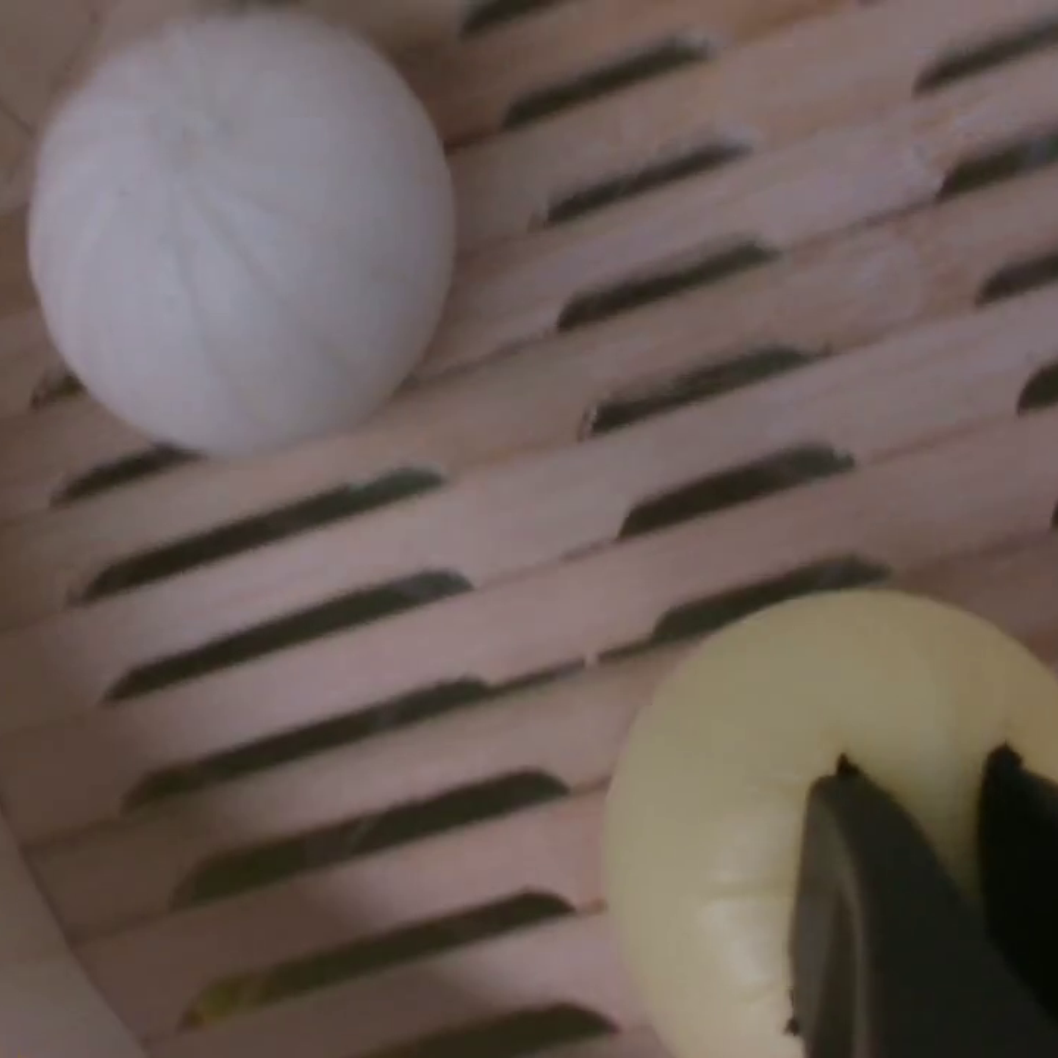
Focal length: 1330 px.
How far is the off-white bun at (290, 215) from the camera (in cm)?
16.1
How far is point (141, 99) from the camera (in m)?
0.15
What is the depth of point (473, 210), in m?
0.18
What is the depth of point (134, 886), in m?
0.17
